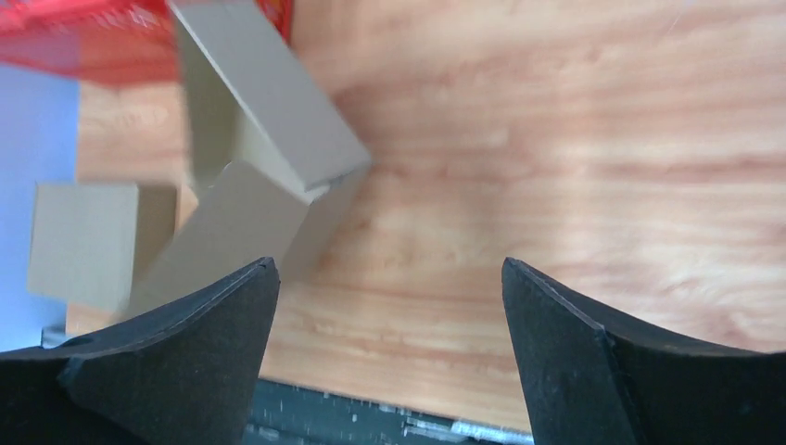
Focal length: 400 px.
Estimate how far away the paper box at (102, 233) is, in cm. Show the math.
Real size ≈ 18.1 cm
Edges: (95, 307), (108, 183)
Size in pixels = √((108 − 95)² + (307 − 183)²) = 125 px
Distance from the camera = focal length × real size ÷ size in pixels = 400 × 18.1 ÷ 125 = 57.9 cm
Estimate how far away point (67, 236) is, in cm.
60.7
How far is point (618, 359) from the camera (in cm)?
7.1
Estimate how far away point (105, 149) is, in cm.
67.9
